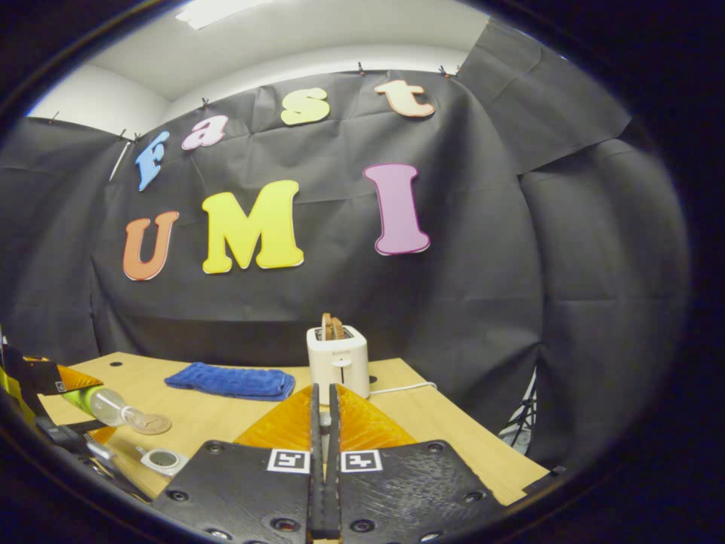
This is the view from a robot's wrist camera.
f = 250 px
**The spot at pixel (442,284) is how far from the camera?
(A) 113.0 centimeters (B) 63.1 centimeters (C) 202.5 centimeters (D) 35.2 centimeters**
B

**Give me the range from the camera to the spot at pixel (315,228).
(A) 45.9 centimeters (B) 66.1 centimeters (C) 31.9 centimeters**
B

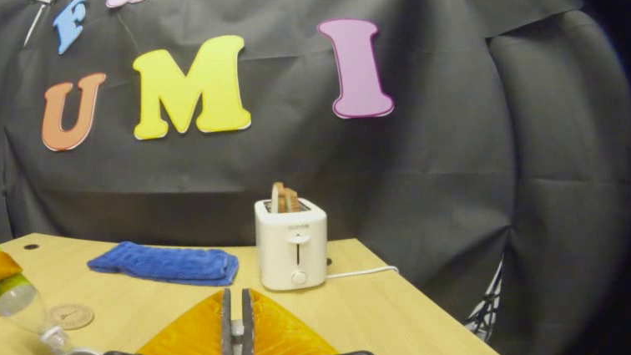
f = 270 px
**The spot at pixel (273,74) is how far from the camera?
(A) 33.5 centimeters (B) 211.5 centimeters (C) 61.9 centimeters (D) 114.4 centimeters**
C

**Give me the range from the camera to the spot at pixel (140,298).
(A) 66.6 centimeters (B) 35.6 centimeters**
B

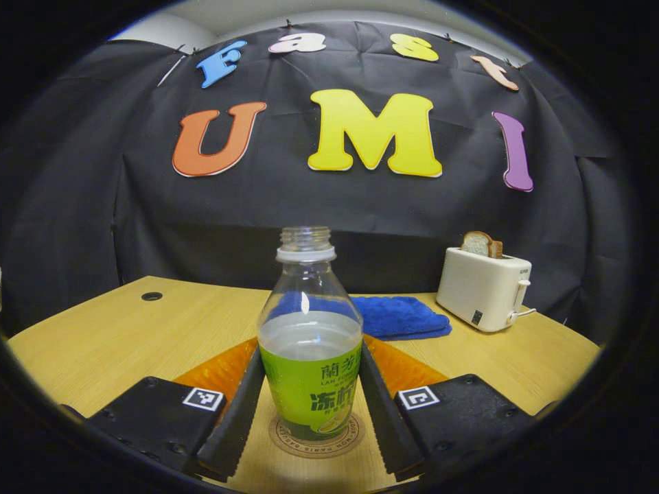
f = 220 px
**The spot at pixel (235,171) is how far from the camera?
(A) 73.2 centimeters (B) 48.3 centimeters**
B

**Give me the range from the camera to the spot at pixel (234,335).
(A) 28.4 centimeters (B) 16.0 centimeters (C) 89.5 centimeters (D) 50.4 centimeters**
A

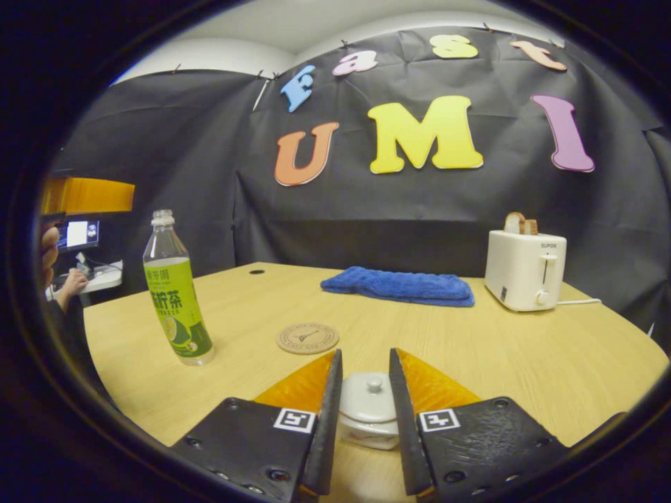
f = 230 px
**The spot at pixel (426,408) is how far from the camera?
(A) 6.6 centimeters (B) 3.4 centimeters**
A

**Give me the range from the camera to the spot at pixel (198,333).
(A) 32.7 centimeters (B) 21.0 centimeters**
B

